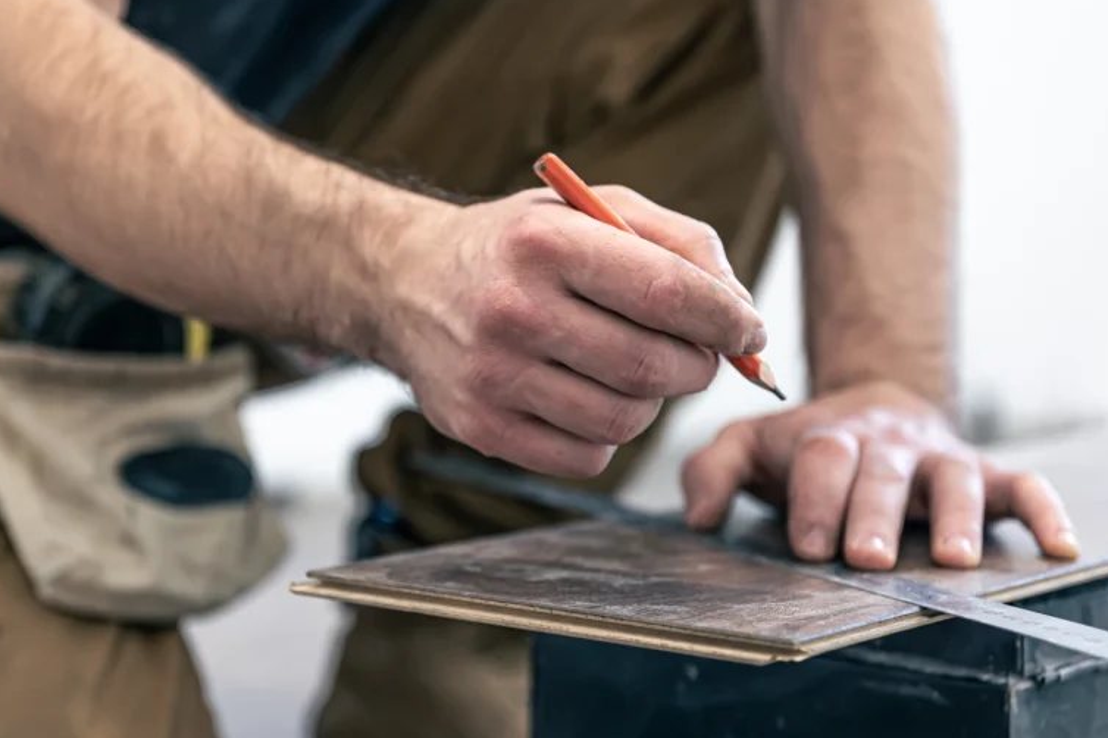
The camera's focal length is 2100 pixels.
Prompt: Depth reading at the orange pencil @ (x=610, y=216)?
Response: 587 mm

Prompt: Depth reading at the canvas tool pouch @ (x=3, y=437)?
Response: 829 mm

